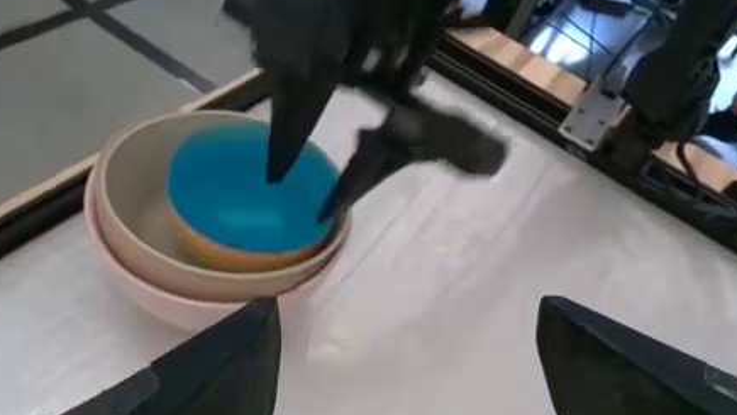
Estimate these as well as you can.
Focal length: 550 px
In a straight line, how far is the bright blue bowl located at (236, 197) from the fingertips, in cm? -> 29.7
